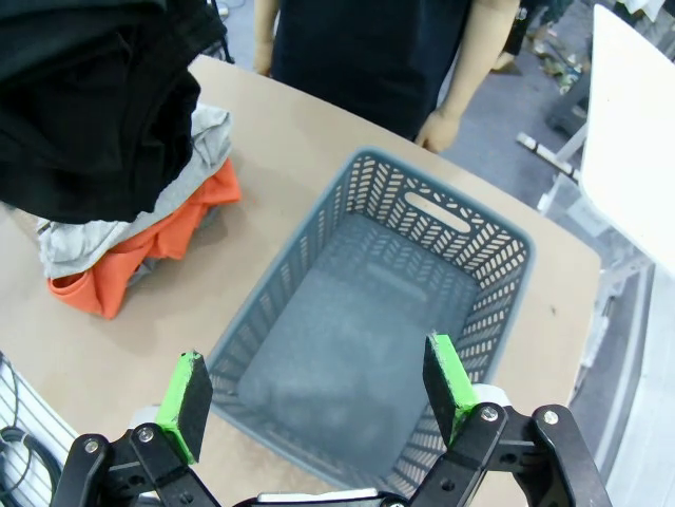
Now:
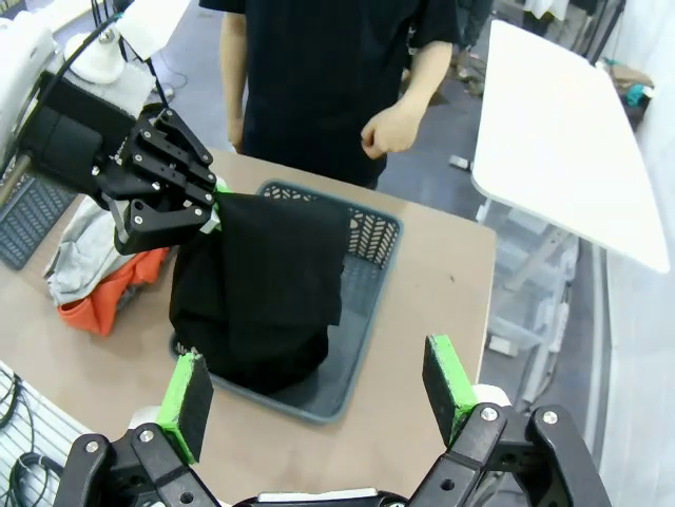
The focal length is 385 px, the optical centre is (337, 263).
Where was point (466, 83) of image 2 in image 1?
[542, 60]
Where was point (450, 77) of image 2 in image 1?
[527, 49]
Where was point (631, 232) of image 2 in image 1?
out of view
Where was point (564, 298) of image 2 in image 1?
[606, 311]
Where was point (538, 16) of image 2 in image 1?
[631, 11]
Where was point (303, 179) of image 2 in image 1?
[392, 143]
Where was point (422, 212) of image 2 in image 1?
[529, 217]
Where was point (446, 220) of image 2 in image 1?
[554, 233]
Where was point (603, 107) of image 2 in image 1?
out of view
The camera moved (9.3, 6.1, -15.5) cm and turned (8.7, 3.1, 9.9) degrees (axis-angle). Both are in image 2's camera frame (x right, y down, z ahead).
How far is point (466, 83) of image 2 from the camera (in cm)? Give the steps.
Same point in image 1: (542, 60)
Lens distortion: too large to triangulate
Estimated depth ≈ 258.8 cm
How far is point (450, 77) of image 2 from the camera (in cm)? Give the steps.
Same point in image 1: (527, 49)
Lens distortion: too large to triangulate
Estimated depth ≈ 261.6 cm
